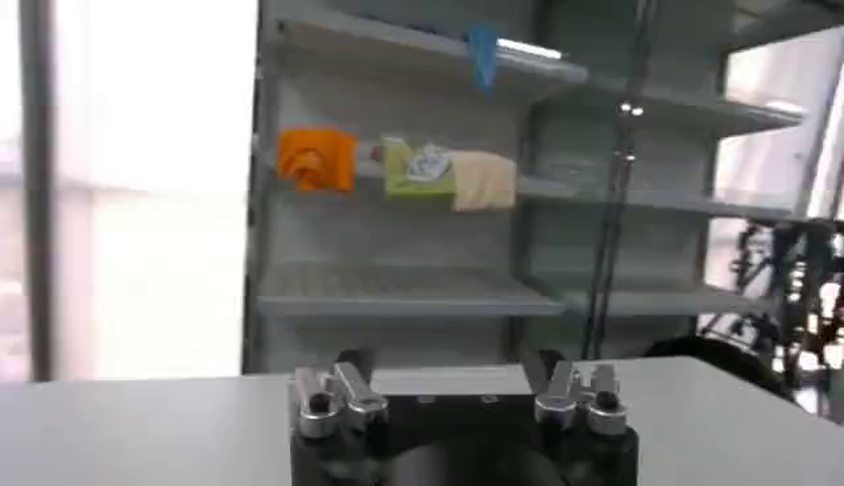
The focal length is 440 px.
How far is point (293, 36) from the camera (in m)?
1.168
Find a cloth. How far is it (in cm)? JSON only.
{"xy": [314, 159], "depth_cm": 104.5}
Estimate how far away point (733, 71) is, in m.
1.824
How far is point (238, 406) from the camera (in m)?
0.494
